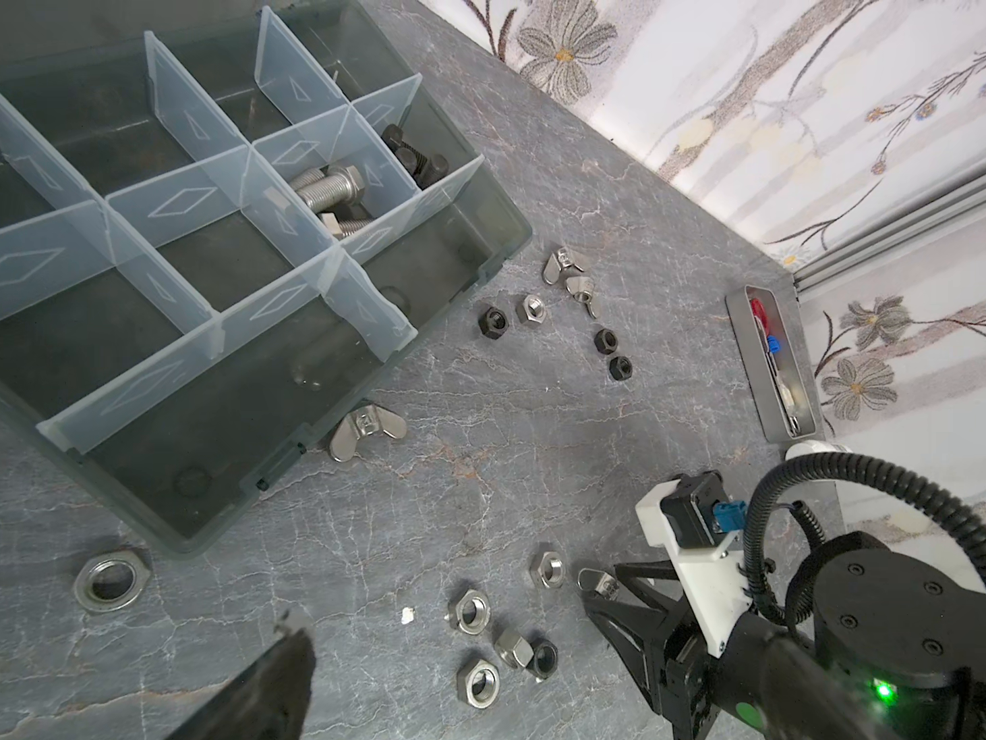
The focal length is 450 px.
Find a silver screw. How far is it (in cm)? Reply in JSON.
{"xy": [339, 190], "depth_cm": 29.9}
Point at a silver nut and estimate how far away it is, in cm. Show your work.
Pixel: (478, 676)
Edges: (477, 659), (477, 708)
Apparent size = 708 - 659 = 49 px
Real size ≈ 2.9 cm
Depth = focal length · real size / apparent size = 450 · 2.9 / 49 = 26.6 cm
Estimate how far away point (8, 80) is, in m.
0.196
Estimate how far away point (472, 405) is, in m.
0.341
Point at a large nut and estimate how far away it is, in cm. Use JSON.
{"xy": [469, 609], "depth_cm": 29.8}
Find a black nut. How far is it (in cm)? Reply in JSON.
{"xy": [491, 319], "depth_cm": 37.0}
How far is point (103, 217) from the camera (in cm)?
20.1
